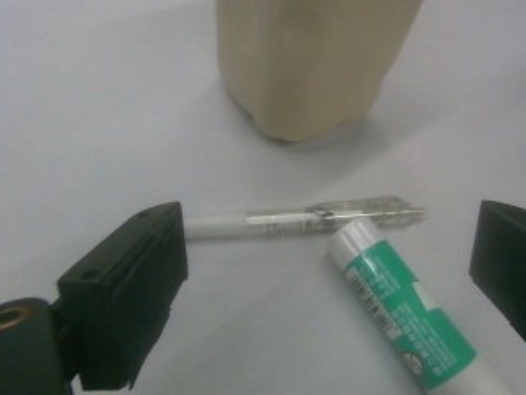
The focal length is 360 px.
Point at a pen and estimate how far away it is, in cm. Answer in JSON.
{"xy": [291, 221], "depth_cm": 17.4}
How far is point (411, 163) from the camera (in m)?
0.22
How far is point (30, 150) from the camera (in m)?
0.18
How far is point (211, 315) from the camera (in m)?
0.15
